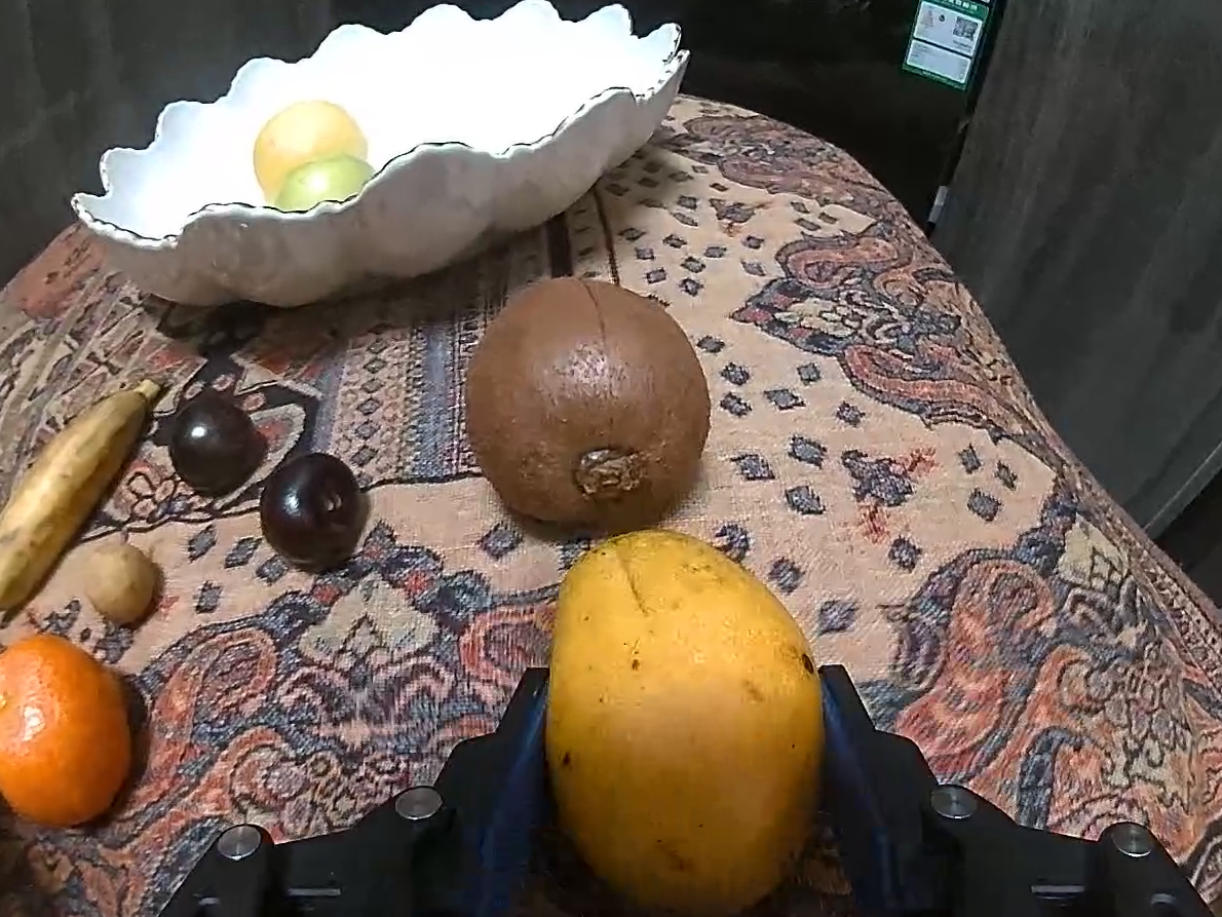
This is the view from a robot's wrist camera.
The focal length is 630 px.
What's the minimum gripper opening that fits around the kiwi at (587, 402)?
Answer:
2.2 in
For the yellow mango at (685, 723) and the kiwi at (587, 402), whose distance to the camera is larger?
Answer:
the kiwi
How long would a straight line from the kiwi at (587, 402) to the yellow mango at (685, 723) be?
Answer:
2.6 in
